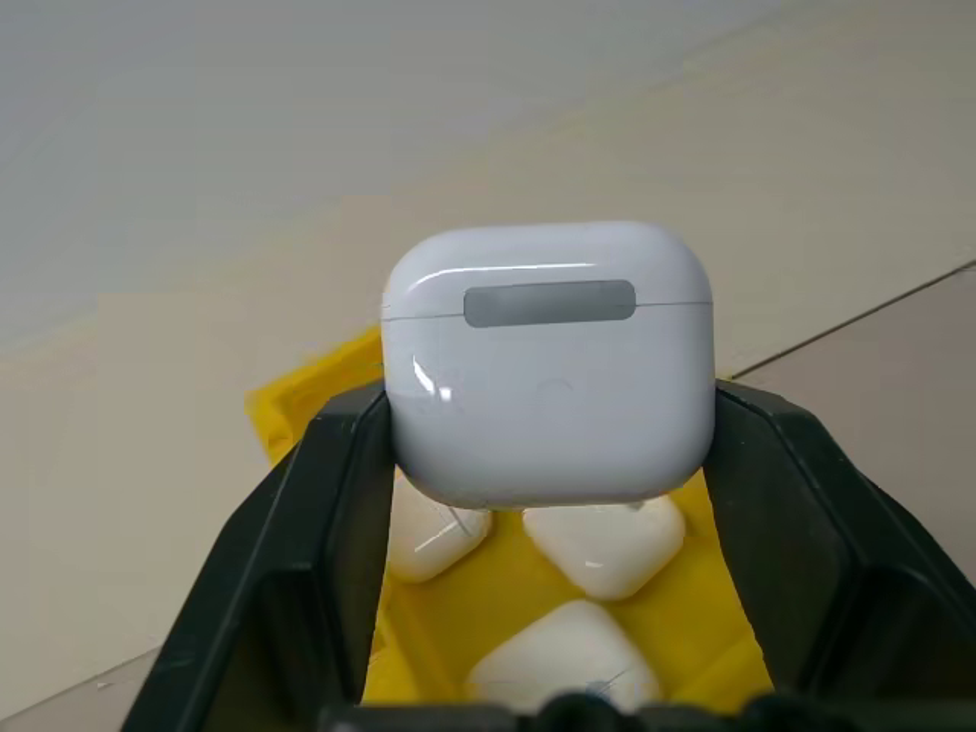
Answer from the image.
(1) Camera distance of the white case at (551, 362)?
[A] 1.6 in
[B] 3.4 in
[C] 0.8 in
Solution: B
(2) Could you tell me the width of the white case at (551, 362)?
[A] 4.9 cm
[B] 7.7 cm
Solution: A
